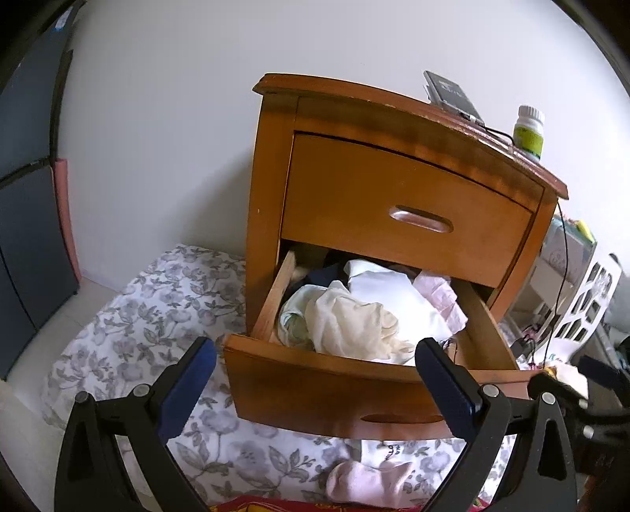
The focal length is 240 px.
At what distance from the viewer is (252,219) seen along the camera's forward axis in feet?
1.049

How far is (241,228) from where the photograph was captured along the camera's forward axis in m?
0.757

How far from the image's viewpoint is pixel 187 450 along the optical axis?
270mm

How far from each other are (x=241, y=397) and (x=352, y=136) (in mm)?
315

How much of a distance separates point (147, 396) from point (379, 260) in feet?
1.189

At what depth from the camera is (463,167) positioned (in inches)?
9.82

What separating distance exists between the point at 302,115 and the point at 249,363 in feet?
0.885

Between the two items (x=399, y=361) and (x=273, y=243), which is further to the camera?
(x=273, y=243)

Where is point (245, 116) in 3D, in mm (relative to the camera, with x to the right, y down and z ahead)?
(-200, -448, 577)

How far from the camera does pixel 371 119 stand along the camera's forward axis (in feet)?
0.782

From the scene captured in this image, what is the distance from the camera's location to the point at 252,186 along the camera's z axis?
295 mm

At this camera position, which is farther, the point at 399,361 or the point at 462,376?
the point at 399,361

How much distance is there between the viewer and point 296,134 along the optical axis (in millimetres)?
261

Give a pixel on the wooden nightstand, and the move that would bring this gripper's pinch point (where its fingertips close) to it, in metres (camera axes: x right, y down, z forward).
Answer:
[398,173], offset (0.105, -0.156, 0.141)

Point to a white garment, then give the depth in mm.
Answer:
(389, 291), 313 mm

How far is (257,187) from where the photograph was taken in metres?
0.296

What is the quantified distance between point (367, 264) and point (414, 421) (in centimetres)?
22.5

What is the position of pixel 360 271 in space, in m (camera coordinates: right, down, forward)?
(0.065, 0.001, 0.342)

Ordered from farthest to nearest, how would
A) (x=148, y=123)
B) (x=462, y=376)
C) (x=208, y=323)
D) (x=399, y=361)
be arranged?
(x=148, y=123), (x=208, y=323), (x=399, y=361), (x=462, y=376)

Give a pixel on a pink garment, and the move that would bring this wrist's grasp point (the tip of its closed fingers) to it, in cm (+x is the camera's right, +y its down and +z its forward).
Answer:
(440,295), offset (19.9, 0.4, 21.1)

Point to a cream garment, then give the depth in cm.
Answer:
(354, 327), 26.0 cm

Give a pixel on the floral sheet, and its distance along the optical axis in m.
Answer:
(157, 315), 0.495 m
